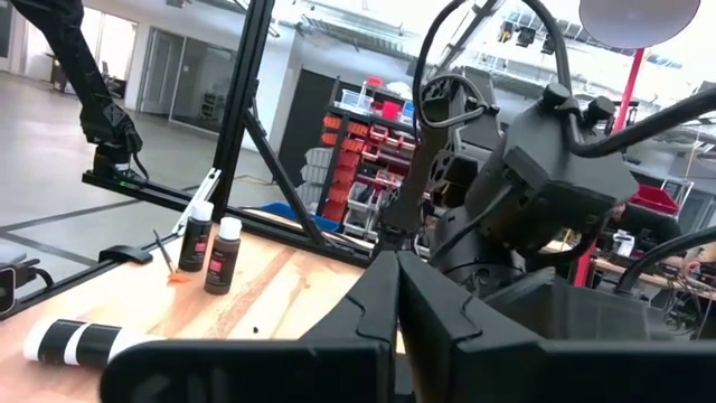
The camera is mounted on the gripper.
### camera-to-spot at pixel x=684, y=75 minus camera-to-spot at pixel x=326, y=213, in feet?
Close to 2.7 feet.

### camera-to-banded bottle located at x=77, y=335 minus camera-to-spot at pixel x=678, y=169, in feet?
Close to -13.0 feet.

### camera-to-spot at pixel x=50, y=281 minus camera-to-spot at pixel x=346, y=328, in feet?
Close to 1.1 feet.

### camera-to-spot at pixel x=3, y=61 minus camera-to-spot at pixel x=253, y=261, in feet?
Close to 12.1 feet.

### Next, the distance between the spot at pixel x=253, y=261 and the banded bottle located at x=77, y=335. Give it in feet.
~1.0 feet

